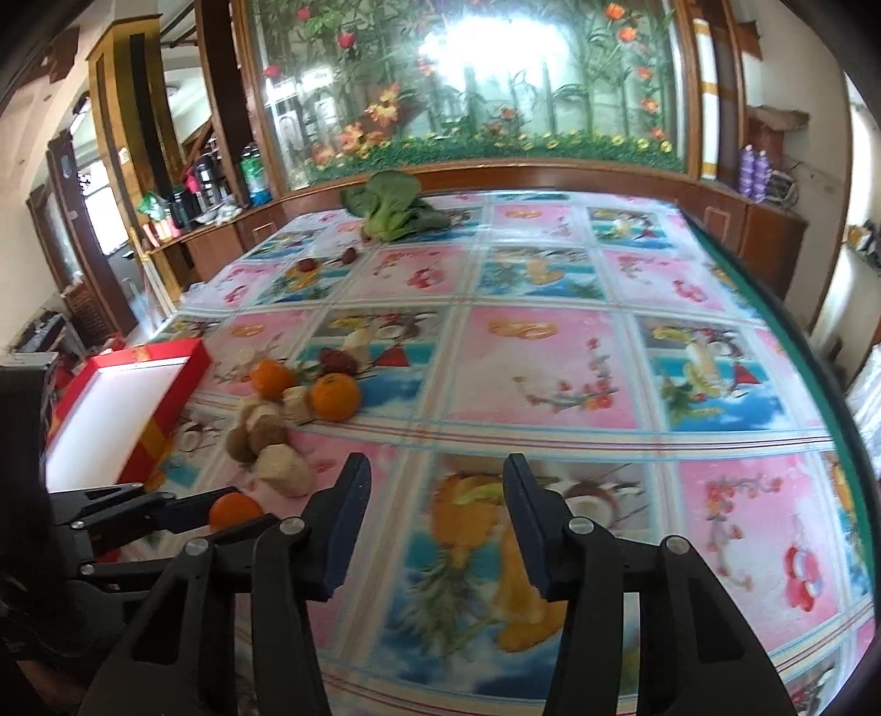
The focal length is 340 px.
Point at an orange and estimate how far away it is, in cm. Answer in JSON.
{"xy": [335, 396], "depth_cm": 20.4}
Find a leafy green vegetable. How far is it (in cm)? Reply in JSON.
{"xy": [390, 205], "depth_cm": 41.9}
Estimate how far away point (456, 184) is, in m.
1.126
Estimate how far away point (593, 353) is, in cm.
22.9
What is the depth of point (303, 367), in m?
0.267
